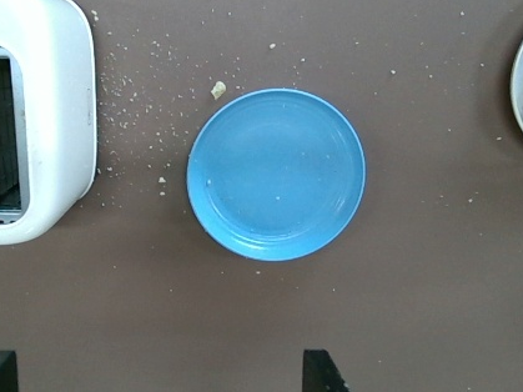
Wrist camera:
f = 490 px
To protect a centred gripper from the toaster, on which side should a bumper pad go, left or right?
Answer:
left
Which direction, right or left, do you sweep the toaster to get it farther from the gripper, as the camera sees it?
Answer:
left
